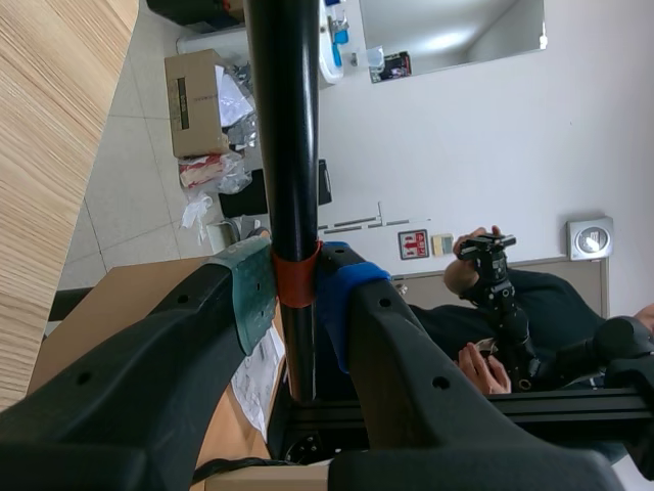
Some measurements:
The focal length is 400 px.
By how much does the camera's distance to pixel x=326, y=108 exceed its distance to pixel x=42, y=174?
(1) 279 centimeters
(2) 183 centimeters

(2)

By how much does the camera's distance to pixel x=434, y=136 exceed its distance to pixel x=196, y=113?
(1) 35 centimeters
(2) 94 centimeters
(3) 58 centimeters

(1)

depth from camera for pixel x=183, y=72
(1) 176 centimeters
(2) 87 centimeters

(1)

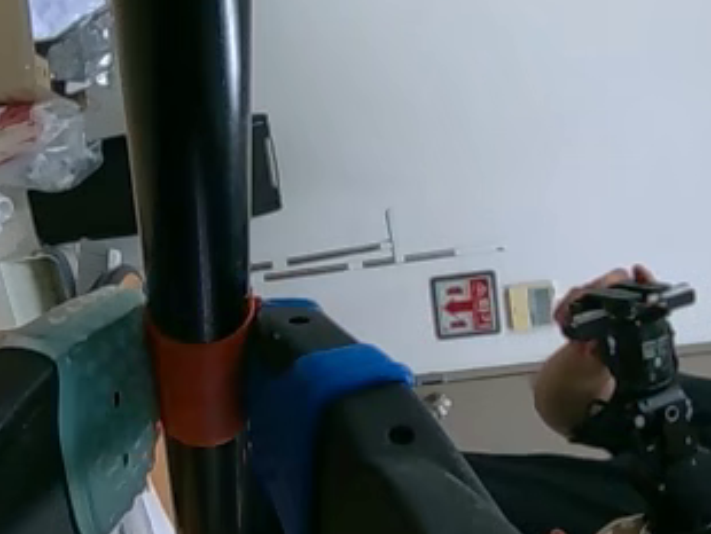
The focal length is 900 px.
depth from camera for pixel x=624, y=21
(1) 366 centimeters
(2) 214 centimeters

(2)

